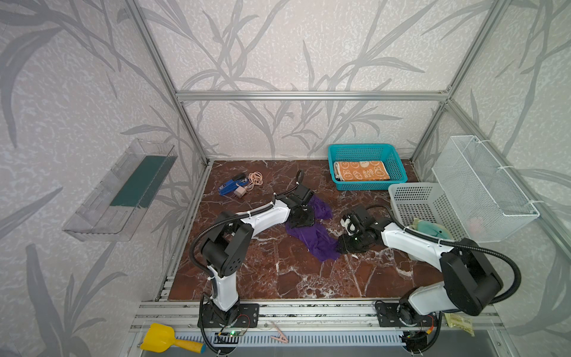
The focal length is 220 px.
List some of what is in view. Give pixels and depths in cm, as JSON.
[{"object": "orange patterned towel", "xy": [346, 170], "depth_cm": 114.0}, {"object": "purple cloth", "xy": [317, 239], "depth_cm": 90.2}, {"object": "white plastic laundry basket", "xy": [404, 203], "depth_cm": 106.4}, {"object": "teal plastic basket", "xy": [386, 153], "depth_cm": 119.5}, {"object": "beige rubber bands", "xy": [255, 178], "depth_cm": 114.7}]
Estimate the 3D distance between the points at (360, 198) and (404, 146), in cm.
43.0
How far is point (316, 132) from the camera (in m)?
1.161
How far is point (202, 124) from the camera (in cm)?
110.9
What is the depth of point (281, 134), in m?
1.165
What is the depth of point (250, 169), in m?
1.210
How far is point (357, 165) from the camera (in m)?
1.174
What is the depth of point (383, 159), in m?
1.208
